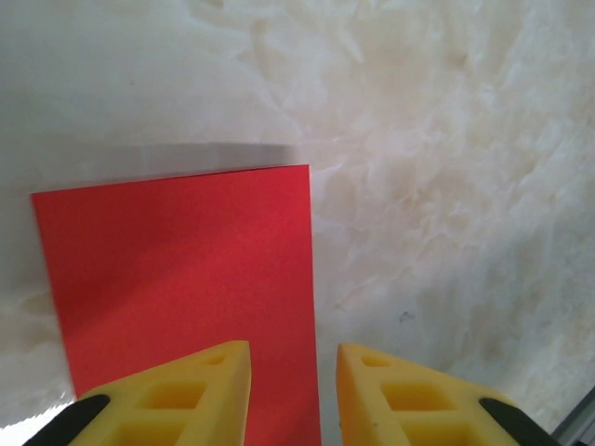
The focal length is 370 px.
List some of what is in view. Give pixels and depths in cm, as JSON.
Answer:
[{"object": "paper", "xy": [186, 260], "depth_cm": 12.7}]

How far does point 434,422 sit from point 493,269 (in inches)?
9.53

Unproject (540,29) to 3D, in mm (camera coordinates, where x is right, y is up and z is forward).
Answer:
(176, 139, 256)

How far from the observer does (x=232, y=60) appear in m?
0.135

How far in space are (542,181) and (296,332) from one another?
0.252m

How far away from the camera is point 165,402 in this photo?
0.071 metres

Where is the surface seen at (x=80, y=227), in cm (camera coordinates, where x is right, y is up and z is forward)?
(-6.4, 0.0, 11.0)

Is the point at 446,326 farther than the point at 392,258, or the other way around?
the point at 446,326

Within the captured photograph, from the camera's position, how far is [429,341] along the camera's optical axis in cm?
23.2

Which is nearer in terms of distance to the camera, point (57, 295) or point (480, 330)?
point (57, 295)

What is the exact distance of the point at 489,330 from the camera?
0.901 ft

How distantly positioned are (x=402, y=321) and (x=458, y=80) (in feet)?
0.475

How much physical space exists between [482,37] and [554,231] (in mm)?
191

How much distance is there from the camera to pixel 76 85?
0.109 metres

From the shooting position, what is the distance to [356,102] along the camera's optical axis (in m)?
0.171

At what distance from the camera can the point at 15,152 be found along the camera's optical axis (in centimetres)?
10.3

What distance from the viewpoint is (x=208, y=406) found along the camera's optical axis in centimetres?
6.1
